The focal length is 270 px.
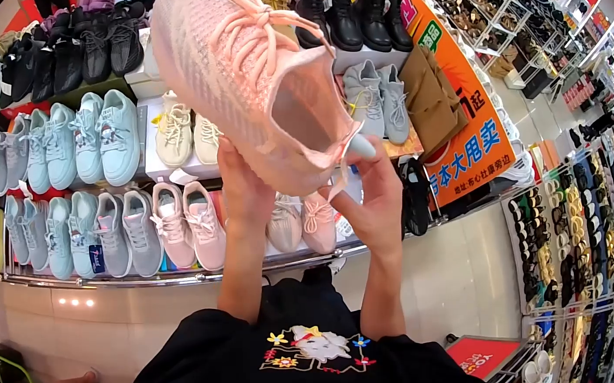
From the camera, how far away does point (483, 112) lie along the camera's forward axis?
0.589m

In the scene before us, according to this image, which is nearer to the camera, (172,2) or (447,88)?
(172,2)

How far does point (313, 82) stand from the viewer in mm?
212

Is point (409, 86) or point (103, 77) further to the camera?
point (409, 86)

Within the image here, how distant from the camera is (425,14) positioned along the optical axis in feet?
2.208

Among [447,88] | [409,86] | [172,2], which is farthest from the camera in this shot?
[409,86]

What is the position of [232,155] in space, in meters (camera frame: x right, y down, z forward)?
(-0.067, -0.032, 0.234)

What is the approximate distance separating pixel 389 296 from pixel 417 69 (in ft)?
2.295

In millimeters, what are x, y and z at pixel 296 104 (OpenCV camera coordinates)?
(-8, -79, 236)

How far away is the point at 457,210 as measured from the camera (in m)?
0.779

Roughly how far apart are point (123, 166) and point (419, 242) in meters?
1.803

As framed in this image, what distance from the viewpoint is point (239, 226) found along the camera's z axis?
0.998 feet

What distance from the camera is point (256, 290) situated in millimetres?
393

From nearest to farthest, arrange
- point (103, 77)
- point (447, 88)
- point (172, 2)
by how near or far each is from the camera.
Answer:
1. point (172, 2)
2. point (103, 77)
3. point (447, 88)

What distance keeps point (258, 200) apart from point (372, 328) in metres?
0.279

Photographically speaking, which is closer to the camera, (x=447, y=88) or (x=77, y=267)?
(x=77, y=267)

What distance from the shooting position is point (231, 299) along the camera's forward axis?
1.237 ft

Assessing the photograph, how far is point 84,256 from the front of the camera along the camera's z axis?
526mm

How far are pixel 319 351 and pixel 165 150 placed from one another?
1.785 ft

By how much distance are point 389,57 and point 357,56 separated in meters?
0.117

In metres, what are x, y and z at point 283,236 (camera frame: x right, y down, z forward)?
(-0.058, 0.117, 0.693)

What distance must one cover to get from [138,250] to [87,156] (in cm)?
28.0

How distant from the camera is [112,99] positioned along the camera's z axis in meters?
0.563
